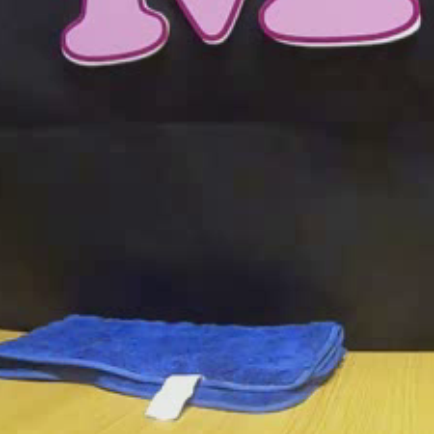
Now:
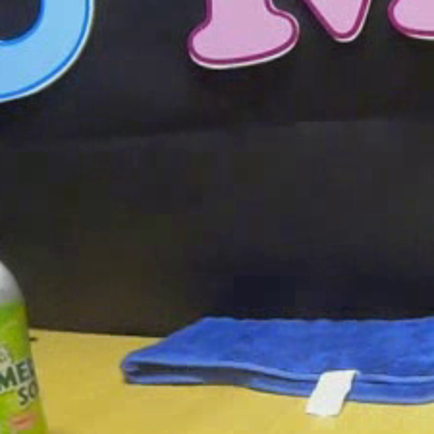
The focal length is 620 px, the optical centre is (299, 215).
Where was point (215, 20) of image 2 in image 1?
[88, 17]
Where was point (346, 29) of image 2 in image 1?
[215, 32]
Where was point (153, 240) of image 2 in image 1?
[19, 236]
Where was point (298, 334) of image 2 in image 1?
[154, 336]
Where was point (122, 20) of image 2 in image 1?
[4, 12]
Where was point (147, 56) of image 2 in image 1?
[25, 50]
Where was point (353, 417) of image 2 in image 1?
[192, 422]
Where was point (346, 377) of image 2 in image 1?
[190, 381]
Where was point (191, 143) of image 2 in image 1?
[60, 140]
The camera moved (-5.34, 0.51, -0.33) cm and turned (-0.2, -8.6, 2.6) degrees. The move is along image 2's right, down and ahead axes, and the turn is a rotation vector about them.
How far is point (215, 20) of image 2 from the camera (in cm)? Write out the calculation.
Same point in image 1: (88, 17)
Lens distortion: too large to triangulate
Depth by eye ≈ 69.9 cm
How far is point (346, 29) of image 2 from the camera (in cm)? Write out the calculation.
Same point in image 1: (215, 32)
Lens distortion: too large to triangulate
Depth by eye ≈ 65.1 cm
